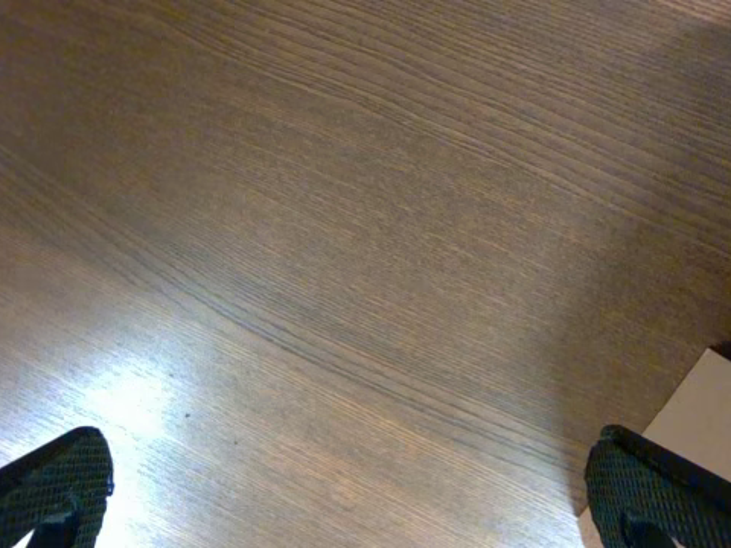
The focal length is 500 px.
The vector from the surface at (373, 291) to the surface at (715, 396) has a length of 19.3 cm.
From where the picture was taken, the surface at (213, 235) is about 33.8 cm away.
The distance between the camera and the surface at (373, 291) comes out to 31.9 cm.
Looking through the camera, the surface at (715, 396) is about 25.4 cm away.
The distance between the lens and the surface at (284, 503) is 35.8 cm.
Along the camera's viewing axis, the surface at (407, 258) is 31.1 cm out.
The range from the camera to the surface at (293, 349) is 33.7 cm.
